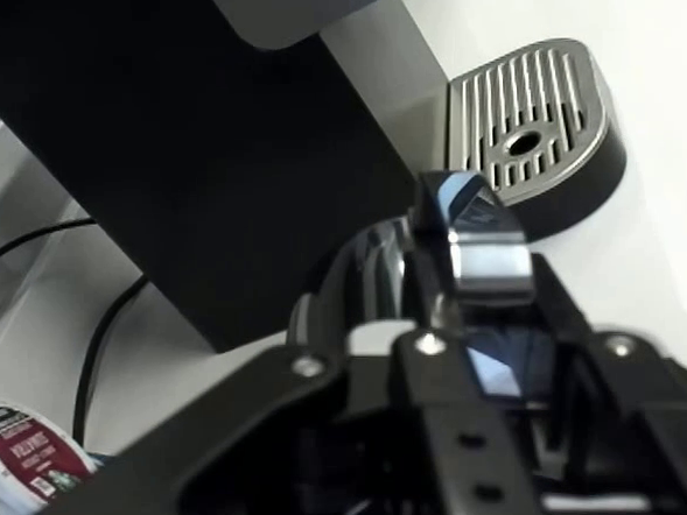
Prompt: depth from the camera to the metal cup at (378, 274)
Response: Approximately 7.1 in.

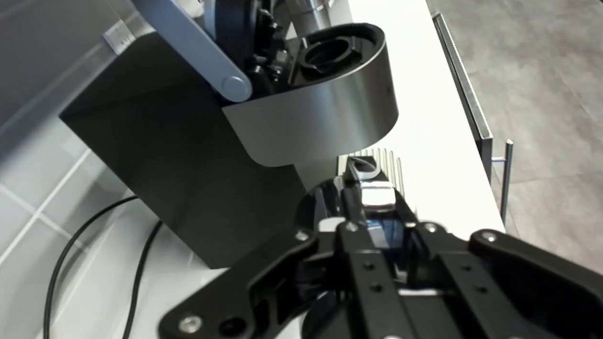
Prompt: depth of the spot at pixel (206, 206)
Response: Approximately 18.4 in.

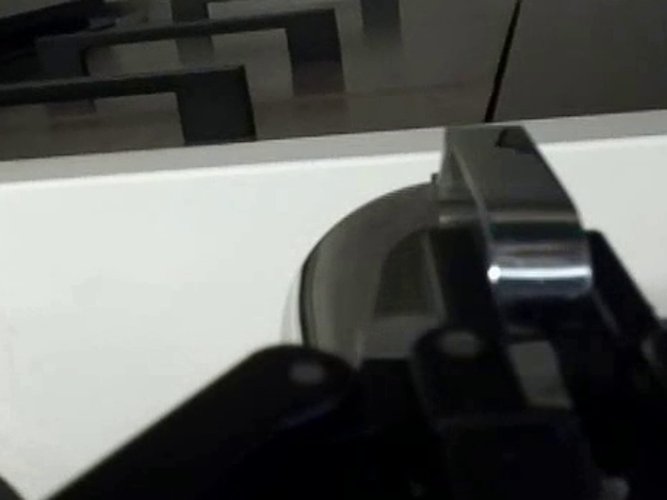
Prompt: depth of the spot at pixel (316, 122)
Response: Approximately 20.4 in.

